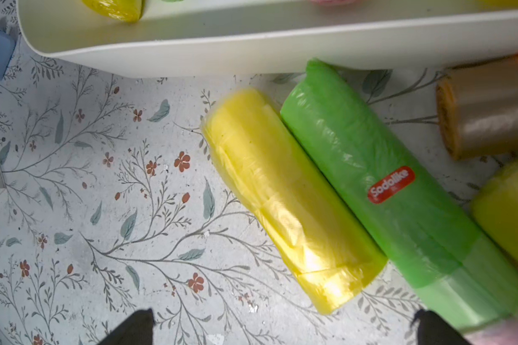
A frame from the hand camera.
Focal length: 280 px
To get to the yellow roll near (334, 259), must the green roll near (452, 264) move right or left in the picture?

left

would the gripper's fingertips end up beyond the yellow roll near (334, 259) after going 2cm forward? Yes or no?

no

